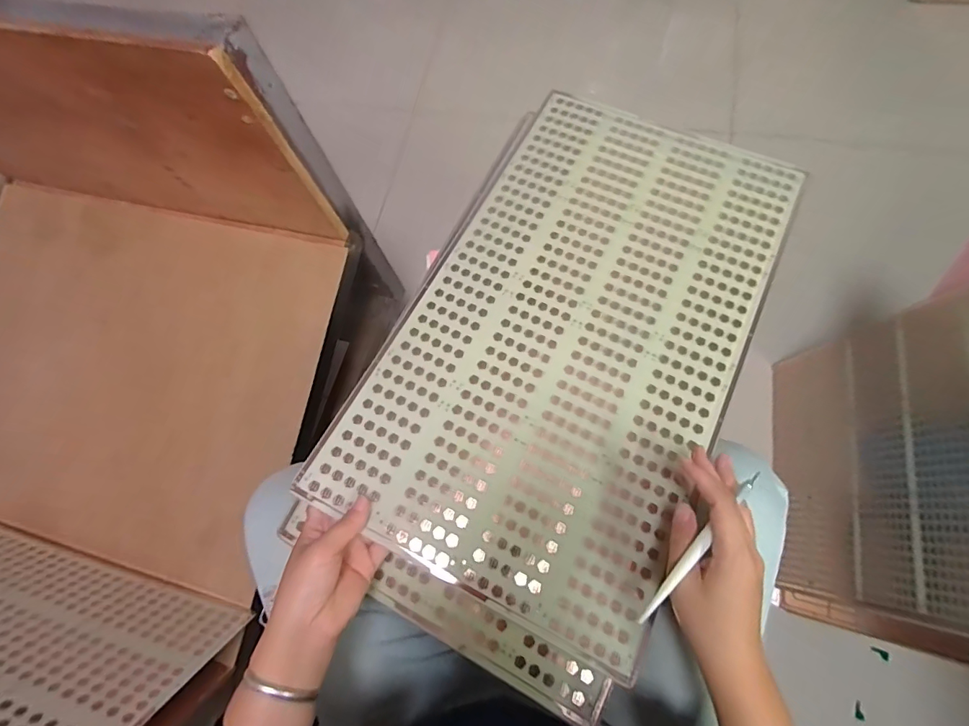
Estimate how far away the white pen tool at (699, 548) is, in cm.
33.9
